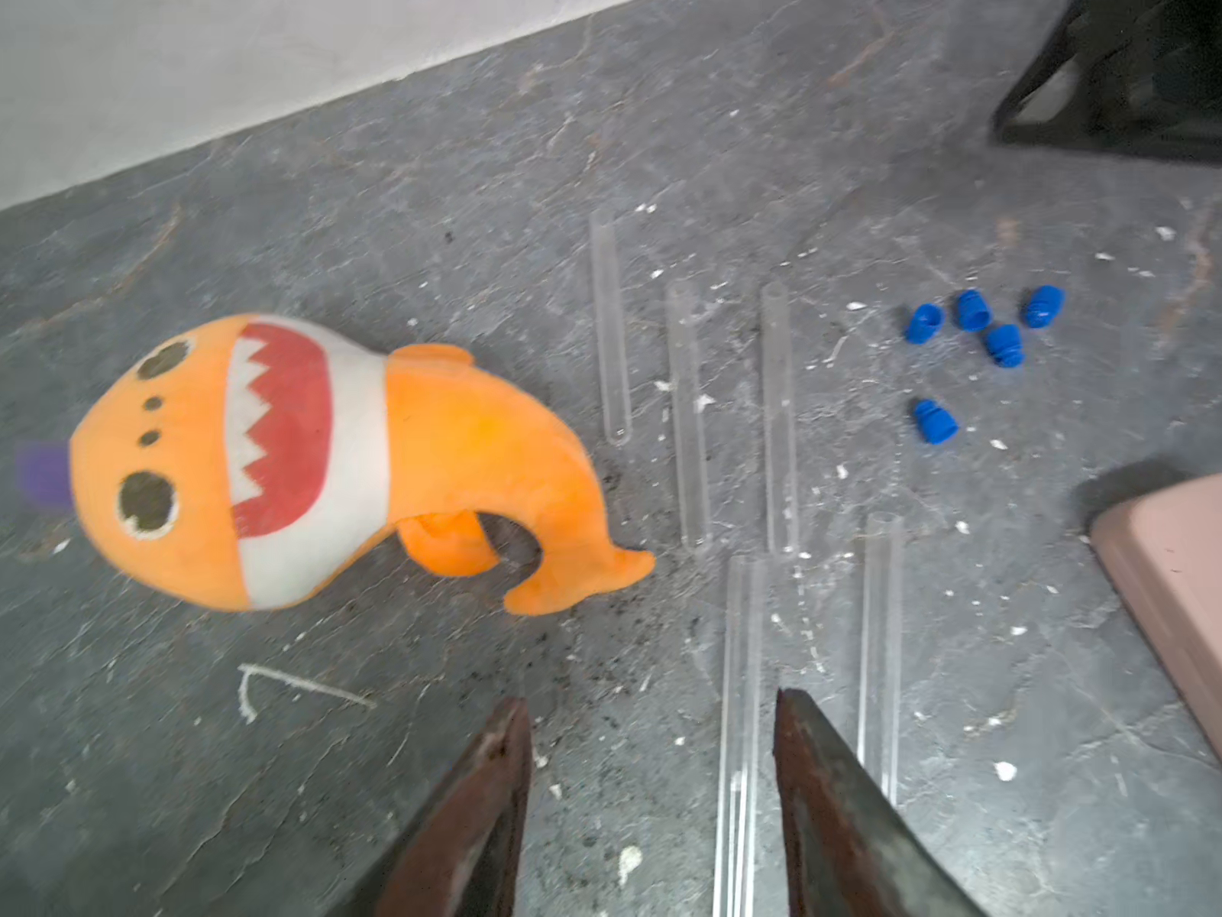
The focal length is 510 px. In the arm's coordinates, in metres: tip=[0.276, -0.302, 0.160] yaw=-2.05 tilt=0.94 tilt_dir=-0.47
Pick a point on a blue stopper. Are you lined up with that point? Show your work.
Blue stopper: at (933, 418)
Going straight down, the gripper lands at: (655, 722)
Gap right in the image ≈ 0.146 m
Gap up in the image ≈ 0.130 m
Image right, in the arm's axes = (cos(yaw), sin(yaw)) = (cos(-2.05), sin(-2.05)) = (-0.461, -0.887)
Image up, in the arm's axes = (-sin(yaw), cos(yaw)) = (0.887, -0.461)
Move = gap right × image right + gap up × image up = 0.146 × (-0.461, -0.887) + 0.130 × (0.887, -0.461) = (0.048, -0.189) m
New position = tip + move = (0.276, -0.302) + (0.048, -0.189) = (0.324, -0.491) m
Distance to move = √(0.048² + (-0.189)²) = 0.195 m
Lined up (within 0.02 m)? 0.195 ≥ 0.02, so no
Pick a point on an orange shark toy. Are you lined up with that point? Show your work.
Orange shark toy: at (271, 444)
Going straight down, the gripper lands at: (655, 722)
Gap right in the image ≈ -0.143 m
Gap up in the image ≈ 0.088 m
Image right, in the arm's axes = (cos(yaw), sin(yaw)) = (cos(-2.05), sin(-2.05)) = (-0.461, -0.887)
Image up, in the arm's axes = (-sin(yaw), cos(yaw)) = (0.887, -0.461)
Move = gap right × image right + gap up × image up = -0.143 × (-0.461, -0.887) + 0.088 × (0.887, -0.461) = (0.144, 0.086) m
New position = tip + move = (0.276, -0.302) + (0.144, 0.086) = (0.420, -0.216) m
Distance to move = √(0.144² + 0.086²) = 0.168 m
Lined up (within 0.02 m)? 0.168 ≥ 0.02, so no
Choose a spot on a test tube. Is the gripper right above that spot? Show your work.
Test tube: at (602, 221)
Going straight down, the gripper lands at: (655, 722)
Gap right in the image ≈ -0.032 m
Gap up in the image ≈ 0.277 m
Image right, in the arm's axes = (cos(yaw), sin(yaw)) = (cos(-2.05), sin(-2.05)) = (-0.461, -0.887)
Image up, in the arm's axes = (-sin(yaw), cos(yaw)) = (0.887, -0.461)
Move = gap right × image right + gap up × image up = -0.032 × (-0.461, -0.887) + 0.277 × (0.887, -0.461) = (0.260, -0.099) m
New position = tip + move = (0.276, -0.302) + (0.260, -0.099) = (0.536, -0.401) m
Distance to move = √(0.260² + (-0.099)²) = 0.278 m
Lined up (within 0.02 m)? 0.278 ≥ 0.02, so no
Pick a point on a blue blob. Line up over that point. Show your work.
Blue blob: at (974, 316)
Going straight down, the gripper lands at: (655, 722)
Gap right in the image ≈ 0.185 m
Gap up in the image ≈ 0.191 m
Image right, in the arm's axes = (cos(yaw), sin(yaw)) = (cos(-2.05), sin(-2.05)) = (-0.461, -0.887)
Image up, in the arm's axes = (-sin(yaw), cos(yaw)) = (0.887, -0.461)
Move = gap right × image right + gap up × image up = 0.185 × (-0.461, -0.887) + 0.191 × (0.887, -0.461) = (0.084, -0.252) m
New position = tip + move = (0.276, -0.302) + (0.084, -0.252) = (0.360, -0.554) m
Distance to move = √(0.084² + (-0.252)²) = 0.266 m
Already lined up (within 0.02 m)? 0.266 ≥ 0.02, so no
